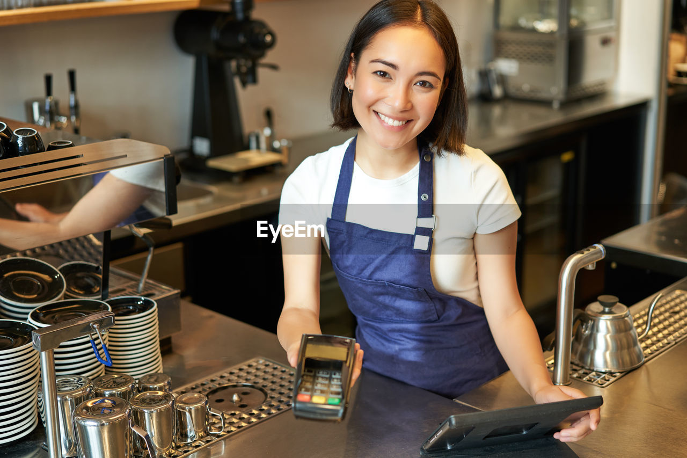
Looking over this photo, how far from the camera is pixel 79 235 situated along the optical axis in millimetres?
1381

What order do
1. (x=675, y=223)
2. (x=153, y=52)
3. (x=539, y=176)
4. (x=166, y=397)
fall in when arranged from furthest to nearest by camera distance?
(x=539, y=176)
(x=153, y=52)
(x=675, y=223)
(x=166, y=397)

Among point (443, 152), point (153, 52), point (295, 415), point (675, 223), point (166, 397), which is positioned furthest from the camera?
point (153, 52)

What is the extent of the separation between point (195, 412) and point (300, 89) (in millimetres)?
2475

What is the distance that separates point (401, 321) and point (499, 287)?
0.24 metres

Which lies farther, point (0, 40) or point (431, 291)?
point (0, 40)

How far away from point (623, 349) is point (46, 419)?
43.5 inches

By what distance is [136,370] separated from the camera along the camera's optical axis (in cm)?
151

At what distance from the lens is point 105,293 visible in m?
1.64

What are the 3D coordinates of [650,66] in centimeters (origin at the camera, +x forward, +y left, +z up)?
(430, -173, 91)

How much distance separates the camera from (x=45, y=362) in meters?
1.15

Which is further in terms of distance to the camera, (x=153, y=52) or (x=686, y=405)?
(x=153, y=52)

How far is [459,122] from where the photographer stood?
5.08 ft

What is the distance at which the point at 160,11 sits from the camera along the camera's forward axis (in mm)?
2951

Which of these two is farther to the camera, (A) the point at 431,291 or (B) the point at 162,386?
(A) the point at 431,291

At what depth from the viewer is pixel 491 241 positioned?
1.52m

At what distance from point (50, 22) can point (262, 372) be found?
1.71m

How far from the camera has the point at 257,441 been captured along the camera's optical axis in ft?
4.32

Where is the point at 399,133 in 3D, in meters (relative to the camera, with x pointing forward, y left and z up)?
(1.44, -0.11, 0.18)

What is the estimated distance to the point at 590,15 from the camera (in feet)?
13.7

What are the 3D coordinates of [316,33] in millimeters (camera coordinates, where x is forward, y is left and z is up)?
(3572, 125, 918)

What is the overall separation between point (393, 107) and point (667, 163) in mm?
3804

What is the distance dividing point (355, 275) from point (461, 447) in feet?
1.65
